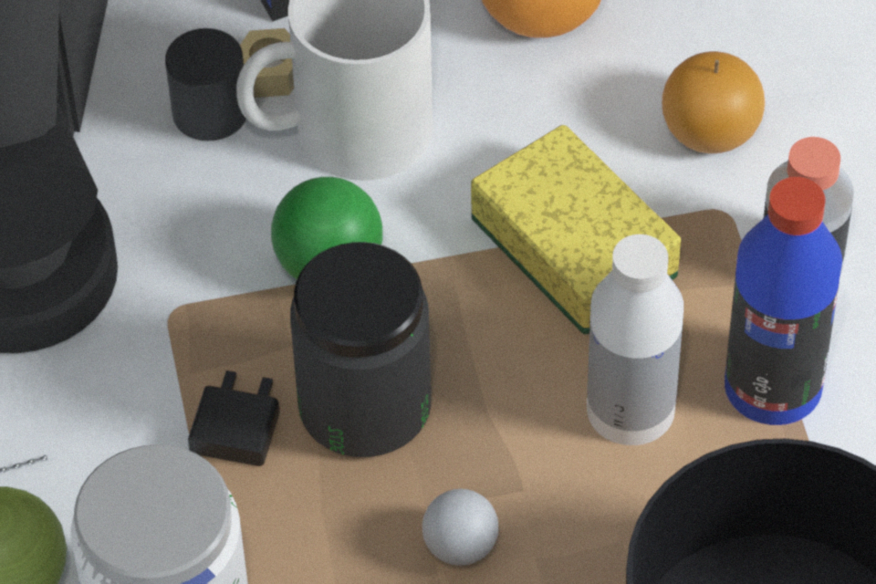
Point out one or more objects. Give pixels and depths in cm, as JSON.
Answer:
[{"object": "cylinder", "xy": [204, 83], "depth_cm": 189.9}, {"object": "charger", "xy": [234, 422], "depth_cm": 179.8}]

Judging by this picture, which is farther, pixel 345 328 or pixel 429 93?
pixel 429 93

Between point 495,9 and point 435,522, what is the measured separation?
37.7cm

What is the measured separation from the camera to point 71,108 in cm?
192.9

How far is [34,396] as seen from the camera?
1.833m

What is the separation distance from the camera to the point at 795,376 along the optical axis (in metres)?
1.773

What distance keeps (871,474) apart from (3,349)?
0.519 m

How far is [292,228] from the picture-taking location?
1.830 meters

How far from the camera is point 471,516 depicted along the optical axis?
173.1cm

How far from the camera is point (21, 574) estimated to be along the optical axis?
1701mm

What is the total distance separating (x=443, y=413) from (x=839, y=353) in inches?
9.31

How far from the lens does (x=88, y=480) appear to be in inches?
64.97

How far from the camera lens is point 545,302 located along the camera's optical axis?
1.866 m

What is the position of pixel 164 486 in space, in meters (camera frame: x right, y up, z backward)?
(-0.144, -0.103, -1.647)

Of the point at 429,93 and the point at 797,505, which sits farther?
the point at 429,93

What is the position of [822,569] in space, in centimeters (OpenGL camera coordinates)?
(21.6, -15.6, -175.1)

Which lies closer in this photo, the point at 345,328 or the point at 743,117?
the point at 345,328

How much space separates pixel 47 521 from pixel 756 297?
16.09 inches
